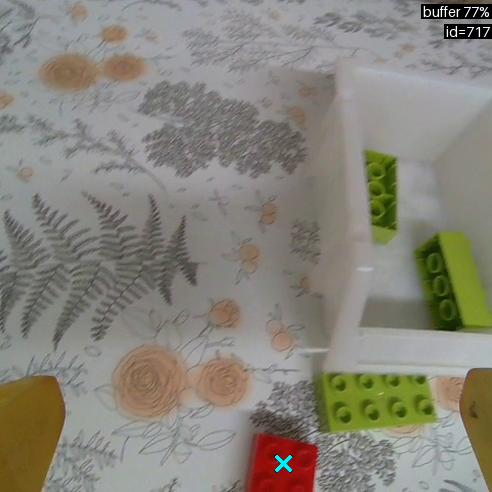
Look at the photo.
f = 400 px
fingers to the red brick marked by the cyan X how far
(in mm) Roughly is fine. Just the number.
129
